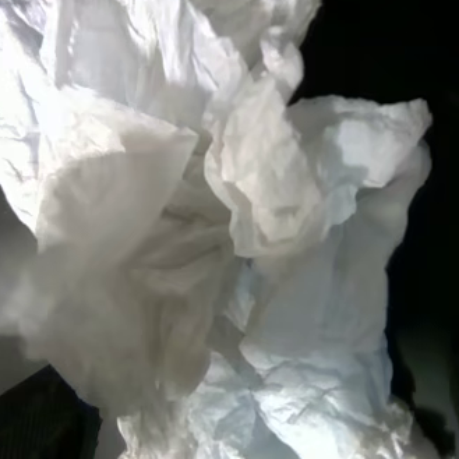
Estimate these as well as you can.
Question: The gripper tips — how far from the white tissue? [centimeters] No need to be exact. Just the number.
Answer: 7

